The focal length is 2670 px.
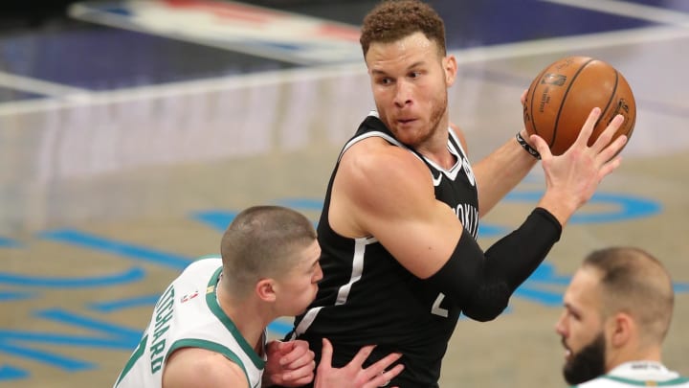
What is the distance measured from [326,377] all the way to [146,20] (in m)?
19.0

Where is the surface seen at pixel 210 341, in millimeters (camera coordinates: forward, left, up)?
(8727, 440, -482)

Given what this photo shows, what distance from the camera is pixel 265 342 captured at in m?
9.42

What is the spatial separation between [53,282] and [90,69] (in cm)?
816

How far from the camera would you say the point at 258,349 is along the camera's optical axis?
9.28m

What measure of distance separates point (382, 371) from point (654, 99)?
14.1 meters

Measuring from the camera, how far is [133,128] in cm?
2247

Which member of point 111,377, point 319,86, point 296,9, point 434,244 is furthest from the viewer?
point 296,9

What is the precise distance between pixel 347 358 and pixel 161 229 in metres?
9.25

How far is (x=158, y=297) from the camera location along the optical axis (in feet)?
54.5

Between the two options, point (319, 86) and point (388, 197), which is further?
point (319, 86)

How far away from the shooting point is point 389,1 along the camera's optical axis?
979 centimetres

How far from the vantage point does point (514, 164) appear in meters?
10.6

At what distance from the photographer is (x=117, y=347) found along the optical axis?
15.6 metres

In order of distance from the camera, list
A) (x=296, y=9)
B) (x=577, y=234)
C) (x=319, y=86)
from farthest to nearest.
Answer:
1. (x=296, y=9)
2. (x=319, y=86)
3. (x=577, y=234)

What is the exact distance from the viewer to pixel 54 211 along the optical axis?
19.4m

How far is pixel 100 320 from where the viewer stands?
16234 mm

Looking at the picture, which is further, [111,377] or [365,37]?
[111,377]

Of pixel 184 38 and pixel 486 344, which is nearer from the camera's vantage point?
pixel 486 344

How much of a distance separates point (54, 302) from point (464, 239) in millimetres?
8101

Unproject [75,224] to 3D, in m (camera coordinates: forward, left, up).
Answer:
(18.98, 1.92, -0.22)

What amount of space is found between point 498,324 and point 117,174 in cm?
537

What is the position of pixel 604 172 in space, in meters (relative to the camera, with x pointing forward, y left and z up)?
(9.03, -0.88, 0.07)
